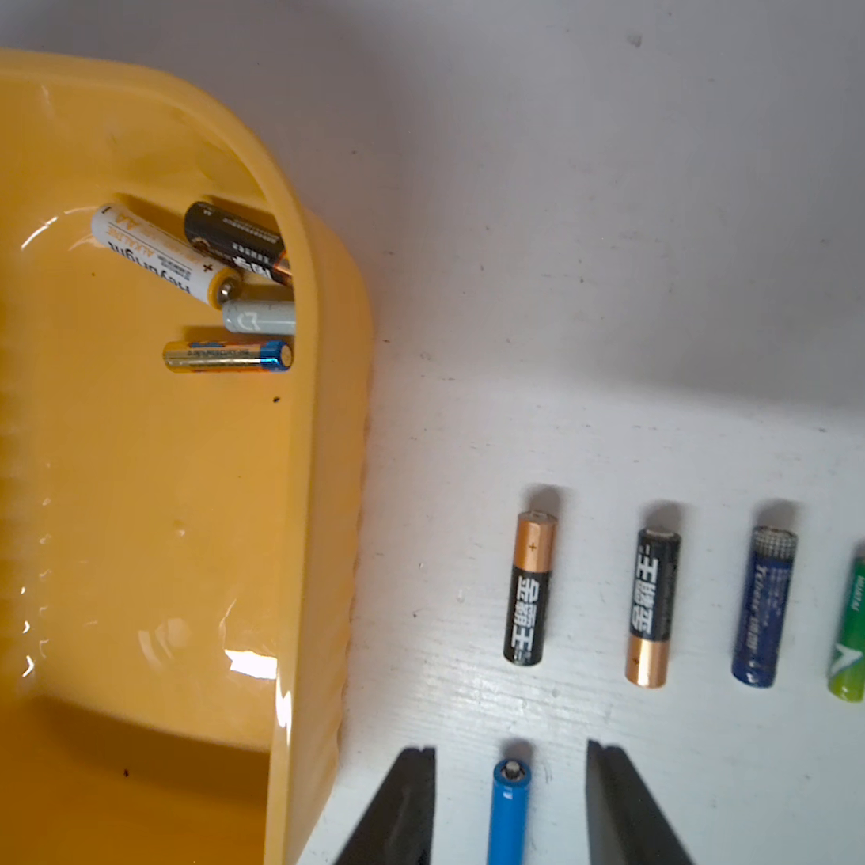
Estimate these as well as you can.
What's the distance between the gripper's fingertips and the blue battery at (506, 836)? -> 11.9 centimeters
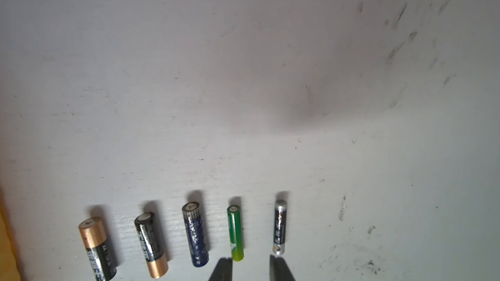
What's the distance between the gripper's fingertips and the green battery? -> 6.3 centimeters
